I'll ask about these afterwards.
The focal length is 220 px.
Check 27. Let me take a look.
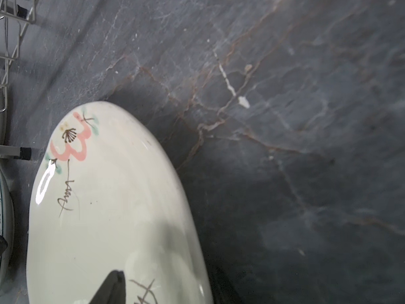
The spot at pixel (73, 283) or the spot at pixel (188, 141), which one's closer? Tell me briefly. Closer: the spot at pixel (188, 141)
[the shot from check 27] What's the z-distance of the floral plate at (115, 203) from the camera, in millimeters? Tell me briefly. Somewhere near 130 millimeters.
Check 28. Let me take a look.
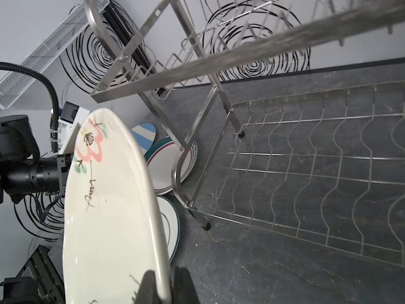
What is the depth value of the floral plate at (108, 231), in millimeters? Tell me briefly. Looks like 150 millimeters.
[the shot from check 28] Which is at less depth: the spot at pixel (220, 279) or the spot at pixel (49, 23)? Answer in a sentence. The spot at pixel (220, 279) sits closer.
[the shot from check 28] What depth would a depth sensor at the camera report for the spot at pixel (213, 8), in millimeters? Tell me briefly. About 633 millimeters.
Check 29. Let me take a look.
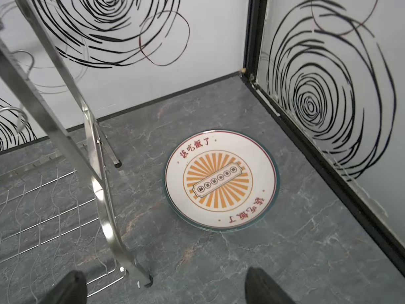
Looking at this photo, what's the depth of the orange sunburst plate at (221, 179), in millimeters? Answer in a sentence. The depth is 415 millimeters.
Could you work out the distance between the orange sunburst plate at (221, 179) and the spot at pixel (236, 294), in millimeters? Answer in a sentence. It comes to 169 millimeters.
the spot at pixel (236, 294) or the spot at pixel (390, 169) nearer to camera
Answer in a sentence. Pretty sure it's the spot at pixel (236, 294).
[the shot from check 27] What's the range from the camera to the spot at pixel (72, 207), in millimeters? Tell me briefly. 162 millimeters or so.
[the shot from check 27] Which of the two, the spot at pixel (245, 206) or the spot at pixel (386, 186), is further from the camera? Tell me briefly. The spot at pixel (245, 206), I'd say.
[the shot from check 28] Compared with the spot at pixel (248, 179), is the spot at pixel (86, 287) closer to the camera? Yes.
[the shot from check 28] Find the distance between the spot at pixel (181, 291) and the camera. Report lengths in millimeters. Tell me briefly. Approximately 76 millimeters.
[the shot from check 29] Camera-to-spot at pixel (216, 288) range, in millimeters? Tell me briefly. Approximately 317 millimeters.
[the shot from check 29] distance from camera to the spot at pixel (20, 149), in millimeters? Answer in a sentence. The spot at pixel (20, 149) sits about 505 millimeters away.
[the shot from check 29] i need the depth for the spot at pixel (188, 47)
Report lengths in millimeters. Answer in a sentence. The depth is 551 millimeters.
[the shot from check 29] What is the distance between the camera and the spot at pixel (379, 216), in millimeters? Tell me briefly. Looks like 403 millimeters.
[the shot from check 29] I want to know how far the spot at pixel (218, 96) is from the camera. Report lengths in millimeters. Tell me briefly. Depth: 563 millimeters.
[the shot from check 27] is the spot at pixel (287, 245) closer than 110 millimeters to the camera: Yes.
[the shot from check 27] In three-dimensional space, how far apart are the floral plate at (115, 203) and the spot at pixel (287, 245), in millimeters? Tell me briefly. Roughly 95 millimeters.
